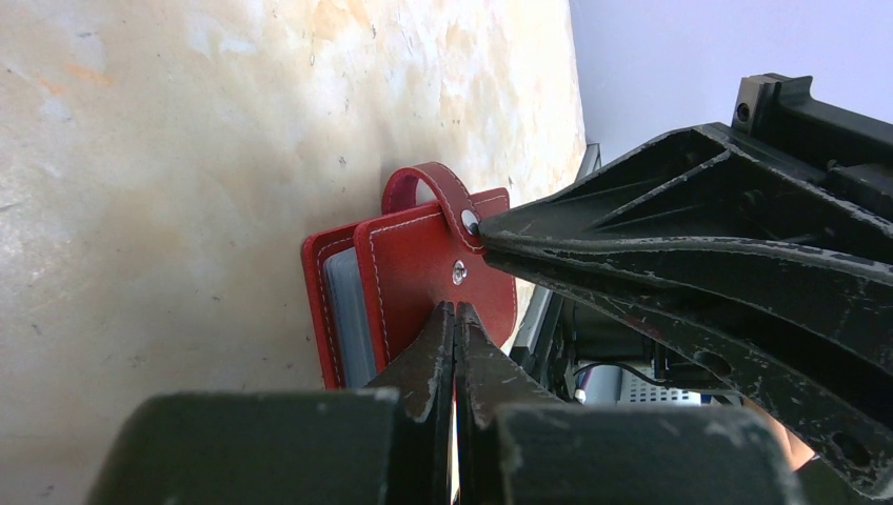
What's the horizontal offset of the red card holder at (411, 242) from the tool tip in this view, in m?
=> left: 0.012 m
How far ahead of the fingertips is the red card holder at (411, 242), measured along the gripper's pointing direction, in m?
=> 0.006 m
